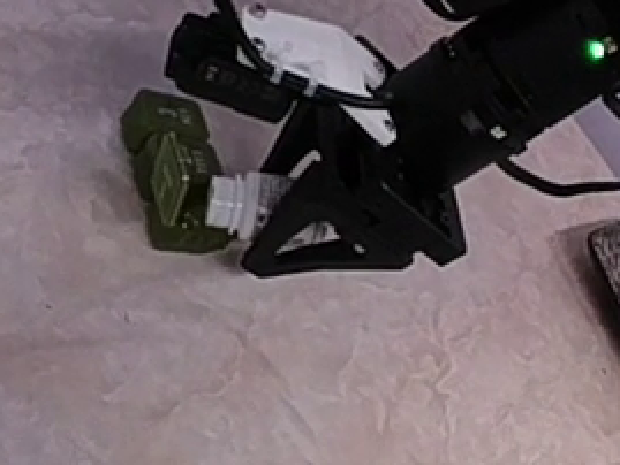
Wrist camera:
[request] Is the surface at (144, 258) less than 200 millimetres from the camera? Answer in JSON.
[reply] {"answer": false}
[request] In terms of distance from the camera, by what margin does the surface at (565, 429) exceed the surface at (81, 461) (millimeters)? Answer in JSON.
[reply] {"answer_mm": 179}
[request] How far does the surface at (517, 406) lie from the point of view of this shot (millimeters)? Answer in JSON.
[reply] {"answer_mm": 478}
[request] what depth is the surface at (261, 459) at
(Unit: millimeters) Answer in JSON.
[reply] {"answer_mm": 360}
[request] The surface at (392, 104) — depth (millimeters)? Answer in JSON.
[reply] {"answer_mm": 336}
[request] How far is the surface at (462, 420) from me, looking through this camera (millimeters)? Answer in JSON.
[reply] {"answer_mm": 446}
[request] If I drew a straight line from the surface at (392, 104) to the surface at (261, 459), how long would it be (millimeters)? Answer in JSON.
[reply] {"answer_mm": 167}
